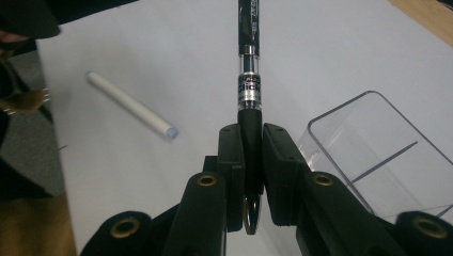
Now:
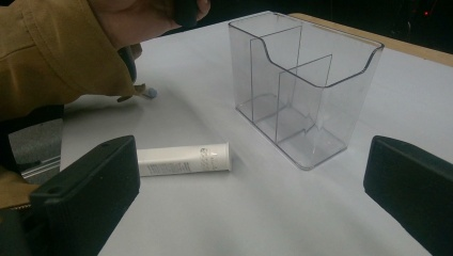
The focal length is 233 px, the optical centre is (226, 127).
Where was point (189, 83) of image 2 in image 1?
[217, 113]
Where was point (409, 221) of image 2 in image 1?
on the gripper
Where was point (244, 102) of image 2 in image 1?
hidden
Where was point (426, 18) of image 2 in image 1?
out of view
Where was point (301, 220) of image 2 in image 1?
out of view
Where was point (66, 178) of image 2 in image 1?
on the gripper
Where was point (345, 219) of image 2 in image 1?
out of view
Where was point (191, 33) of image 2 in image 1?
out of view
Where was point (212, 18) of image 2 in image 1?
out of view
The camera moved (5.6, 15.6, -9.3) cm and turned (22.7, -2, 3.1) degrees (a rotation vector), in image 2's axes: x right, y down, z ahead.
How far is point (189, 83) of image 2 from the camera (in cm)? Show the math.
In image 1: (217, 113)
Lens distortion: small
With the camera's turn undone = (217, 113) rotated by (-22.7, 2, -3.1) degrees = (227, 209)
Shift in y = 209 − 83 = 126 px
Pixels from centre = 209 − 127 = 82 px
Depth = (focal length × move down − pixels from centre × move ahead) / shift = (233 × 15.6 − 82 × (-9.3)) / 126 = (3634.8 − (-762.6)) / 126 = 4397.4 / 126 = 34.9 cm
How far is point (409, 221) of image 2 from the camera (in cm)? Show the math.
In image 1: it moves with the camera, so can't triangulate
Depth ≈ 6.8 cm
